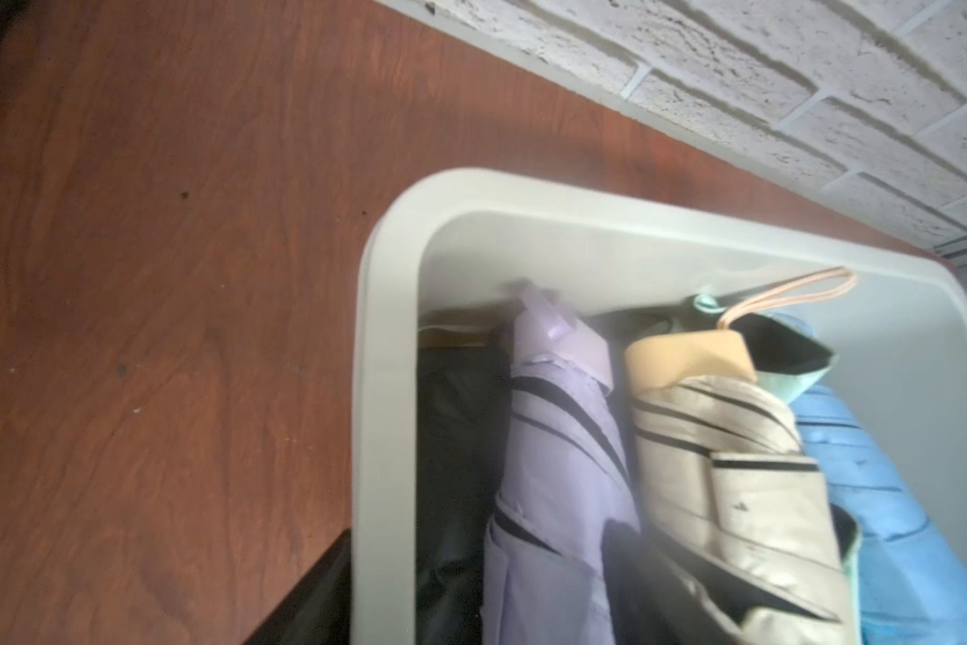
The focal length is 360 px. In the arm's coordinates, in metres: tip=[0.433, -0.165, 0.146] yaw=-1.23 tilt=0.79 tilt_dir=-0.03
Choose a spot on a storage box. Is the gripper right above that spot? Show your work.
Storage box: pixel (383, 391)
Where the gripper would land: (416, 478)
Offset right in the picture ≈ -0.031 m
Offset up in the picture ≈ 0.033 m
Picture right, in the arm's axes = (cos(yaw), sin(yaw)) = (cos(-1.23), sin(-1.23)) = (0.334, -0.942)
Picture up, in the arm's axes = (-sin(yaw), cos(yaw)) = (0.942, 0.334)
Move = offset right × picture right + offset up × picture up = -0.031 × (0.334, -0.942) + 0.033 × (0.942, 0.334) = (0.021, 0.040) m
Goal = tip + move = (0.433, -0.165) + (0.021, 0.040) = (0.454, -0.125) m
Length of the move = √(0.021² + 0.040²) = 0.045 m
Lined up (within 0.02 m)? 0.045 ≥ 0.02, so no
